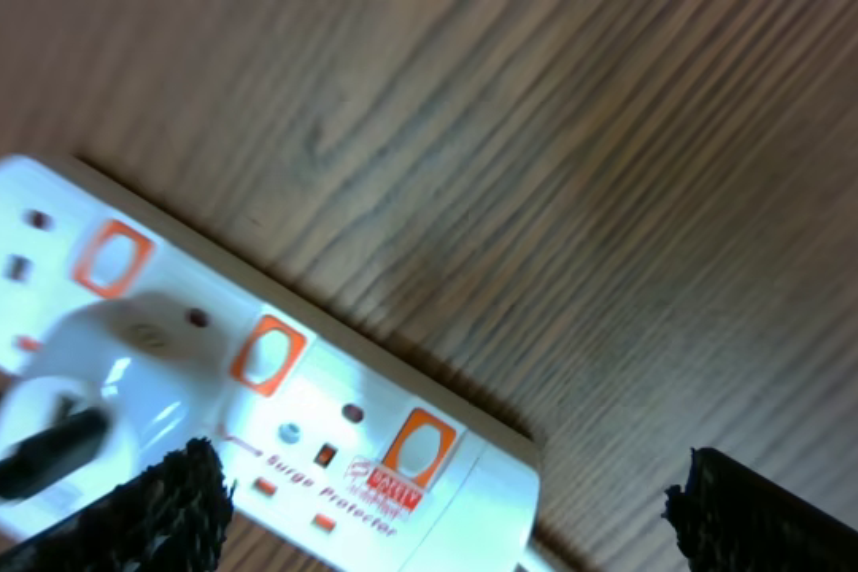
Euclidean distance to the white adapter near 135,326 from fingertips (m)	0.098
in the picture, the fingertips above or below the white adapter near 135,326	below
